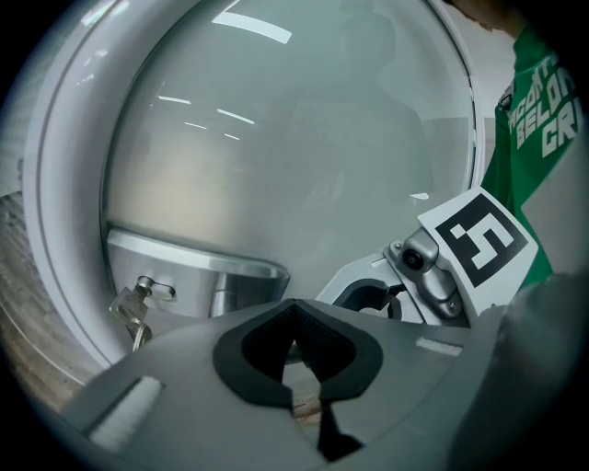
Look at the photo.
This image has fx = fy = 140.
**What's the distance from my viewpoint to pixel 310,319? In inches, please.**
3 in

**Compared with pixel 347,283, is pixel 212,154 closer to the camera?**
yep

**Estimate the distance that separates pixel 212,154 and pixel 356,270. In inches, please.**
6 in

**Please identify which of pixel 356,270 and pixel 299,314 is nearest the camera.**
pixel 299,314

